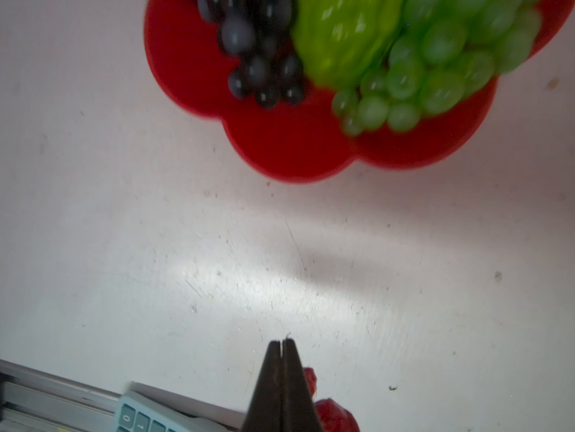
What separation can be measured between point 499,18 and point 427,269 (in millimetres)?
153

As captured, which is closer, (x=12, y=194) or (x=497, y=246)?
(x=497, y=246)

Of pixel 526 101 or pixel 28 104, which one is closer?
pixel 526 101

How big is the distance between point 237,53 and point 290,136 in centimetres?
6.3

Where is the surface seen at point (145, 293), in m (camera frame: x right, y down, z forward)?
(-0.135, 0.068, 0.226)

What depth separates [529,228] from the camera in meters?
0.188

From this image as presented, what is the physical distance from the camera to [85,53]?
0.682ft

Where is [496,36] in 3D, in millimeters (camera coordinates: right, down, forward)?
(101, -81, 119)

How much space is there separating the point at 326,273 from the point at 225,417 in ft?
0.544

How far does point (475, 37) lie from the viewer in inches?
4.74

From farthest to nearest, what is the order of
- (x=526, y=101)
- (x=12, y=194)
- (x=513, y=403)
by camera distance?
(x=12, y=194)
(x=513, y=403)
(x=526, y=101)

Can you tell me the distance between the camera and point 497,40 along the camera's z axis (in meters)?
0.121

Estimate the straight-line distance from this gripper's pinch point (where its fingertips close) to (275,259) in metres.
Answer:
0.118

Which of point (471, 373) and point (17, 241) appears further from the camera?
point (17, 241)

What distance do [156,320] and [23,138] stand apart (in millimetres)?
203

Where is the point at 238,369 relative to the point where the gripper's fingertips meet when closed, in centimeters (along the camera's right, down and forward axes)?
(-4.3, 8.3, 13.0)

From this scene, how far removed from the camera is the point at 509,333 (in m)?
0.198

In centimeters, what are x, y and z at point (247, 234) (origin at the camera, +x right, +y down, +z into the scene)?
(-3.5, 1.5, 21.1)

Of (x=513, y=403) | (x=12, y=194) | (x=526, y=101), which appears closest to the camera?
(x=526, y=101)

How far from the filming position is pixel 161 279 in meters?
0.223

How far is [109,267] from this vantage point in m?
0.227

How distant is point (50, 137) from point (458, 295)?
0.381 m

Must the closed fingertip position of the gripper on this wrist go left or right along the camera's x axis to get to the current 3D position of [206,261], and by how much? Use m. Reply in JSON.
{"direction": "left", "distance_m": 0.071}

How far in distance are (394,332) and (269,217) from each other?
141mm

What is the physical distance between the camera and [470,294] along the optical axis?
7.78 inches

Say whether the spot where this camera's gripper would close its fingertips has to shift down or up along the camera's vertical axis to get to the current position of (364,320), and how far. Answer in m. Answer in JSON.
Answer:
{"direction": "down", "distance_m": 0.033}

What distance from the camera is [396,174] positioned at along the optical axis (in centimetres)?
19.4
